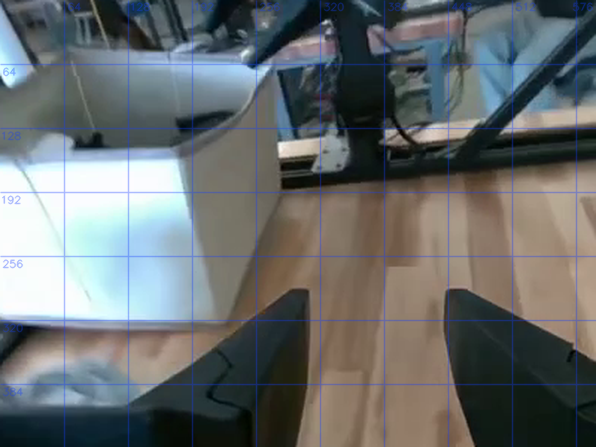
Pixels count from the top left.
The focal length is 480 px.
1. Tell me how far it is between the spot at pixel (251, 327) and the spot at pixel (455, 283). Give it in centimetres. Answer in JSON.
{"estimate_cm": 44.3}
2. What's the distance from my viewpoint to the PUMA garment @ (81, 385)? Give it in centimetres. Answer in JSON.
{"estimate_cm": 42.6}
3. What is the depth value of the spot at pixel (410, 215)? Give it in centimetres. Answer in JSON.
{"estimate_cm": 62.2}
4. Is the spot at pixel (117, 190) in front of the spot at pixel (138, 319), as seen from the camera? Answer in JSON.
{"estimate": true}
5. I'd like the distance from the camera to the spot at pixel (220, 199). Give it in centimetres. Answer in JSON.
{"estimate_cm": 48.3}
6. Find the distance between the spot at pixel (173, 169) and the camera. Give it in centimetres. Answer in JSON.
{"estimate_cm": 41.6}
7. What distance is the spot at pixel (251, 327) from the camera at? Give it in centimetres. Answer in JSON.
{"estimate_cm": 8.3}
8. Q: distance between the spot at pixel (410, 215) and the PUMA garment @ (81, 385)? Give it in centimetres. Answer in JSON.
{"estimate_cm": 41.3}
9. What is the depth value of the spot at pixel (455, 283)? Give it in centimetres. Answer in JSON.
{"estimate_cm": 48.9}
